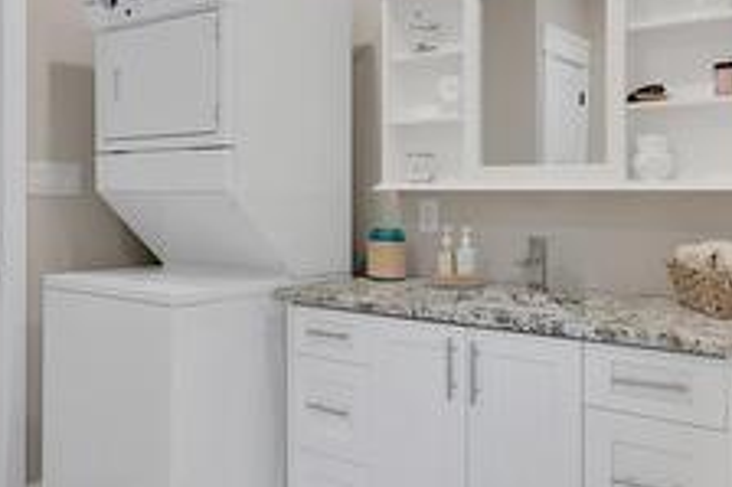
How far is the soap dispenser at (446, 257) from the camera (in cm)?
258.8
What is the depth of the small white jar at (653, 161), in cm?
219.1
